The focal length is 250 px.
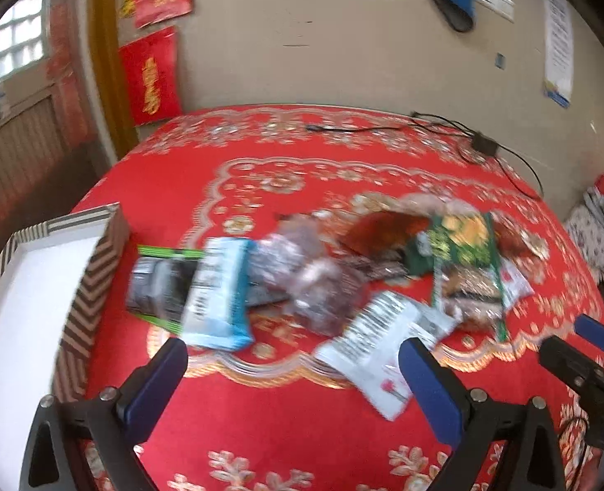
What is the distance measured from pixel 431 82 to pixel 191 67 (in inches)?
23.75

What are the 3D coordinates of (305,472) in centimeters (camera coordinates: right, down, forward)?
(0.3, 12.3, 9.7)

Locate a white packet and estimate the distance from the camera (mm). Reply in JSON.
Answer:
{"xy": [379, 345], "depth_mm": 138}

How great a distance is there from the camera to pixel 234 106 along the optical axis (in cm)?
54.1

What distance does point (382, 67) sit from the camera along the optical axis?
0.485m

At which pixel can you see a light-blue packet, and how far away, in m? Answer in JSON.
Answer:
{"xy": [220, 296], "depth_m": 0.145}

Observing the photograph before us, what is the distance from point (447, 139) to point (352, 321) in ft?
1.736

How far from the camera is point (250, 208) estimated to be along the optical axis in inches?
9.83

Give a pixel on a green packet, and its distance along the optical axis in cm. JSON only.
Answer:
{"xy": [462, 246], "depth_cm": 19.1}

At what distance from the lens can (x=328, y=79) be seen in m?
0.519

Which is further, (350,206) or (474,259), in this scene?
(350,206)

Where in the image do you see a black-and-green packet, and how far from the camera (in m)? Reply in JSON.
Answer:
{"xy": [160, 287], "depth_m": 0.148}

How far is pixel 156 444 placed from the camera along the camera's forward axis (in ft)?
0.319

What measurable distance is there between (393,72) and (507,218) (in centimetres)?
44.4

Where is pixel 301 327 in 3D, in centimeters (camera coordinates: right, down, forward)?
(0.0, 5.5, 16.4)

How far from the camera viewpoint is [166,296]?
14.6cm

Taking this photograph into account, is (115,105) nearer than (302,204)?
No

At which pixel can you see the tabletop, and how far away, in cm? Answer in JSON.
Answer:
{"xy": [296, 415], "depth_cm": 12.2}

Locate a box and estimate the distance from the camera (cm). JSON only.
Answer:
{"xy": [90, 287], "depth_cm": 14.6}

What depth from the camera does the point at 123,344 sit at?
141mm

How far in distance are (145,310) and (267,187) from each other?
183mm

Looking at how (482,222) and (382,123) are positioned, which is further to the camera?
(382,123)

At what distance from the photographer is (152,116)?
1.738 ft
